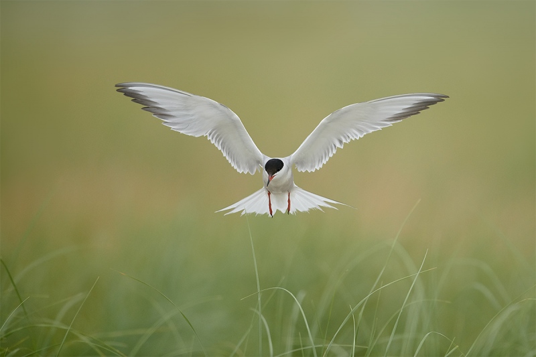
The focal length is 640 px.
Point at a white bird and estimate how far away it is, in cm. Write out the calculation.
Position in the image: (254, 160)
Edge pixels: (118, 90), (439, 101)
Span in the image = sqrt((439 - 118)**2 + (101 - 90)**2) = 321 px
True span ~ 68.0 cm
Distance = focal length * true span / span in the image = 640 * 68.0 / 321 = 135.6 cm
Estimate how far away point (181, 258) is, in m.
1.78
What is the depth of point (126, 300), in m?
1.70
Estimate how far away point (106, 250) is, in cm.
180.5
